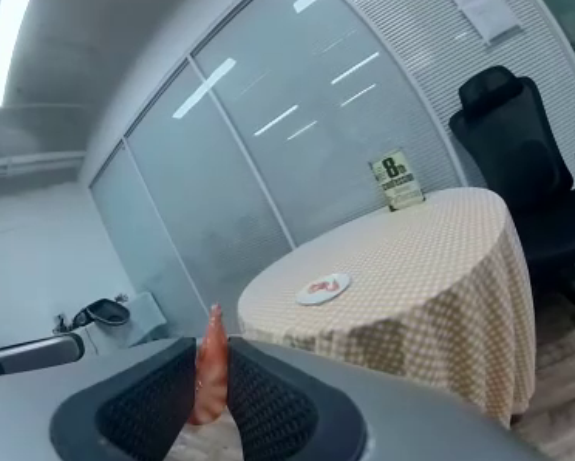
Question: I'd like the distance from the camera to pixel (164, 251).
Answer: 206 centimetres.

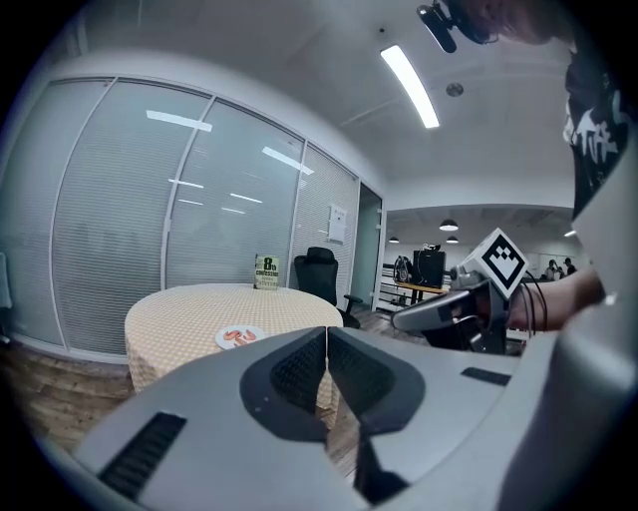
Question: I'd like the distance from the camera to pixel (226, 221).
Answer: 111 centimetres.

